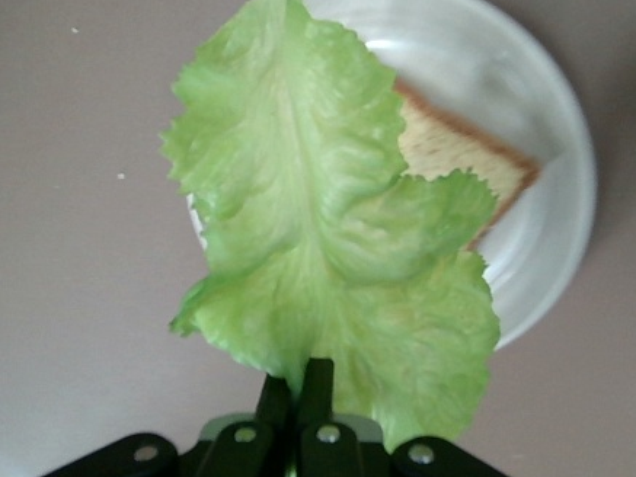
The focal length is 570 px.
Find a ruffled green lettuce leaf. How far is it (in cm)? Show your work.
Pixel: (316, 259)
Edges: (173, 85), (477, 407)
Span in the image = sqrt((477 - 173)^2 + (407 - 85)^2) = 443 px
Actual span ≈ 12.4 cm
Depth = focal length * actual span / span in the image = 570 * 12.4 / 443 = 16.0 cm
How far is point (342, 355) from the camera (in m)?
0.152
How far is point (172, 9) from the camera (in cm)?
30.0
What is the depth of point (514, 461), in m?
0.325
